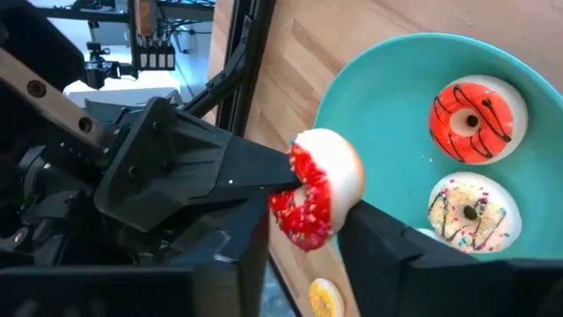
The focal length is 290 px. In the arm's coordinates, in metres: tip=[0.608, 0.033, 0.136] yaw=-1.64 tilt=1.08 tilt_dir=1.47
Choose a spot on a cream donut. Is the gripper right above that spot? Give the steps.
Cream donut: pixel (473, 214)
Where the gripper would land: (471, 162)
Error right in the image ≈ 0.008 m
Error up in the image ≈ -0.028 m
Image right, in the arm's axes = (cos(yaw), sin(yaw)) = (cos(-1.64), sin(-1.64)) = (-0.069, -0.998)
Image up, in the arm's axes = (-sin(yaw), cos(yaw)) = (0.998, -0.069)
Move = error right · image right + error up · image up = 0.008 · (-0.069, -0.998) + (-0.028) · (0.998, -0.069) = (-0.028, -0.006) m
Target = tip + move = (0.608, 0.033) + (-0.028, -0.006) = (0.580, 0.027) m
Length of the move = √((-0.028)² + (-0.006)²) = 0.029 m
Lined up (within 0.02 m)? 0.029 ≥ 0.02, so no
